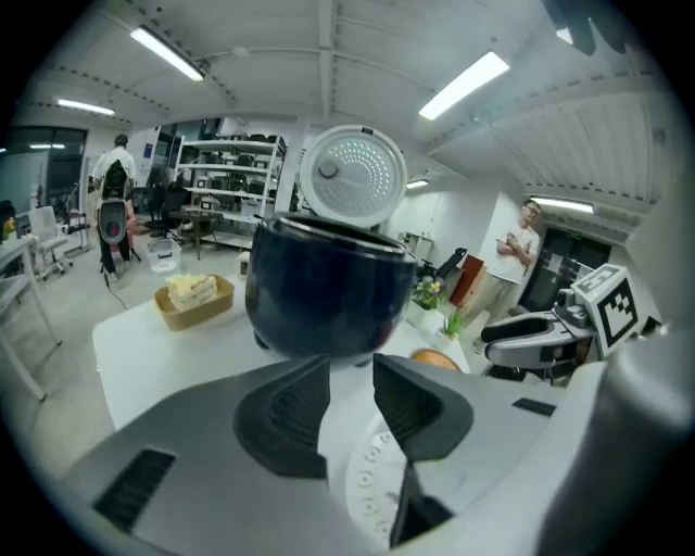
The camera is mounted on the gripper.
Along the viewing direction, how far away is the spot at (482, 241), in metres? Just the number.
2.62
If you measured from the camera, would the spot at (387, 230) or the spot at (290, 198) be closer?
spot at (290, 198)
Compute the depth of the spot at (241, 149) in camera coordinates. Answer in metres. Just the number.
2.09
distance camera the spot at (201, 227)
Answer in metres. Just the number.
2.03
What's the as-the-crow-flies distance from the spot at (277, 187) to the spot at (383, 162), in metres? Just the number.
2.92
From the camera's point of view, is the spot at (383, 162) or the spot at (277, 187) farther away?
spot at (277, 187)
